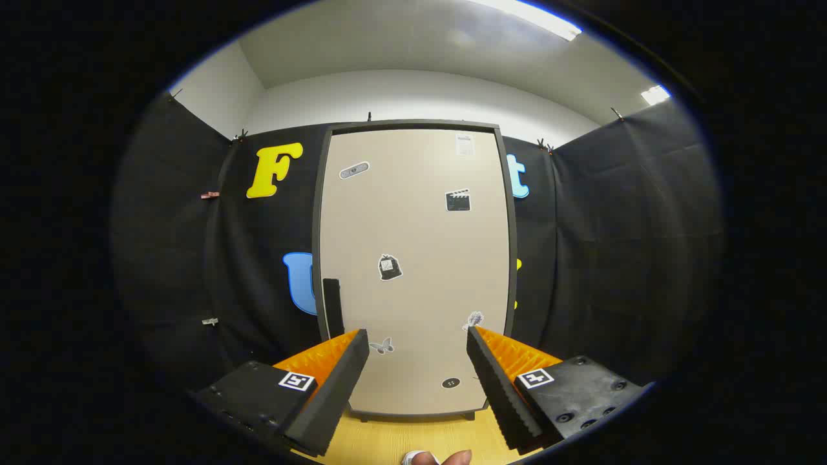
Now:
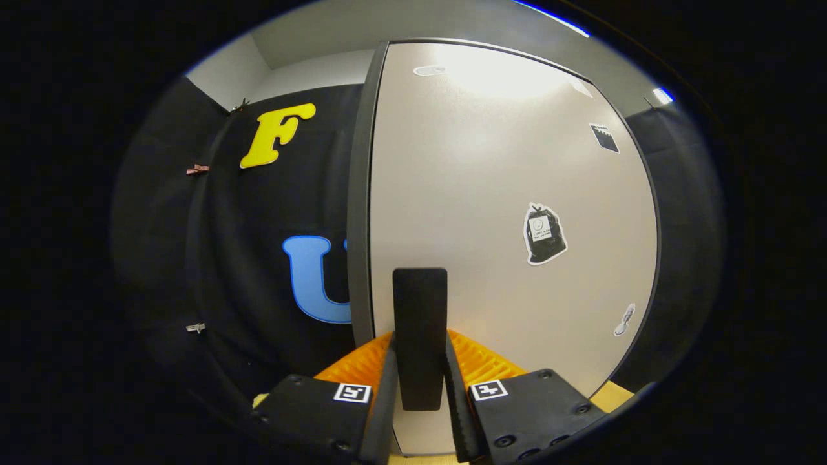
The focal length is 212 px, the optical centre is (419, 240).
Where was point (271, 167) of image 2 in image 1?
[271, 198]
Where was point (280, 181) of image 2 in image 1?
[278, 211]
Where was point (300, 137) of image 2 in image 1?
[292, 174]
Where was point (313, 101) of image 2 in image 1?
[300, 140]
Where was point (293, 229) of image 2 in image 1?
[289, 247]
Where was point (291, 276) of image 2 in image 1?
[289, 282]
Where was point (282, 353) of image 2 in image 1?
[280, 340]
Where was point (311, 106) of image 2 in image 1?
[299, 145]
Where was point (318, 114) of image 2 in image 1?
[305, 154]
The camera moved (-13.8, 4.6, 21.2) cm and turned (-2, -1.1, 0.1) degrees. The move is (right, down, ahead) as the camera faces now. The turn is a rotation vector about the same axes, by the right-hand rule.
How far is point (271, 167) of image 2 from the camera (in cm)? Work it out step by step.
Match in image 1: (271, 198)
Lens distortion: too large to triangulate
Depth ~ 53.1 cm
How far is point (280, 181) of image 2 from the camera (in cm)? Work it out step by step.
Match in image 1: (278, 211)
Lens distortion: too large to triangulate
Depth ~ 53.6 cm
